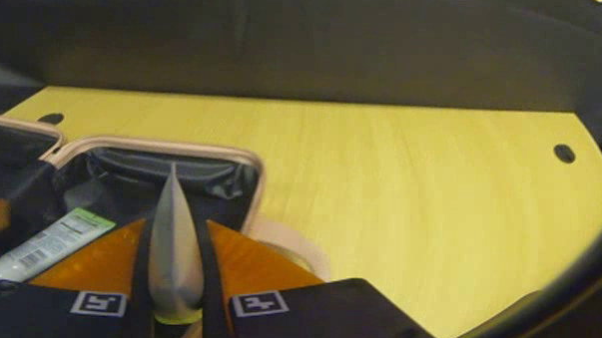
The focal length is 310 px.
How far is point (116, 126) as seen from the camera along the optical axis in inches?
15.48

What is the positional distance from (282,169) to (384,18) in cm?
25.6

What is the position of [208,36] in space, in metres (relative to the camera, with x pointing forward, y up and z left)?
(0.353, 0.200, 0.114)

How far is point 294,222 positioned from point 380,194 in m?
0.117

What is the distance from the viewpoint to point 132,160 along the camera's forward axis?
0.272 m

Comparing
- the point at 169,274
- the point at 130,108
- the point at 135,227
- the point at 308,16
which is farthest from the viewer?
the point at 130,108

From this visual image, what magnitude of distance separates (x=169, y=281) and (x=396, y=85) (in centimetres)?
44.1

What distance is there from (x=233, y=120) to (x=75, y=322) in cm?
40.9

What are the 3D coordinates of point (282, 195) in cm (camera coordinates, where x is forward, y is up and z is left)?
(33.6, -3.3, 2.0)

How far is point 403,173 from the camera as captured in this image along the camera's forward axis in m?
0.385

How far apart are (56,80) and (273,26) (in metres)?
0.442

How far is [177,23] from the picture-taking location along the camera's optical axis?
32.9cm

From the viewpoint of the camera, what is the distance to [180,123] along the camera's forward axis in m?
0.417

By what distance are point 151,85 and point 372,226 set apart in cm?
42.1

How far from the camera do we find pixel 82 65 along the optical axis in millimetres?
385

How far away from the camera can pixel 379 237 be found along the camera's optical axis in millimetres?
305

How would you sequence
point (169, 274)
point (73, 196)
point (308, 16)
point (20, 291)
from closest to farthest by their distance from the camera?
point (20, 291) < point (169, 274) < point (73, 196) < point (308, 16)

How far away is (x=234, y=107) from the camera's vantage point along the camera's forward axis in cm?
45.5

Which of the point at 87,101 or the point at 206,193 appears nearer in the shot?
the point at 206,193

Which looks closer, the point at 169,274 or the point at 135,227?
the point at 169,274

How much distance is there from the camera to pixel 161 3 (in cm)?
29.6

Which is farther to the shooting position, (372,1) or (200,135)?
(200,135)

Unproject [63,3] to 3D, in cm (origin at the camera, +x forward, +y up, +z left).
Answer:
(26.2, 26.7, 31.4)
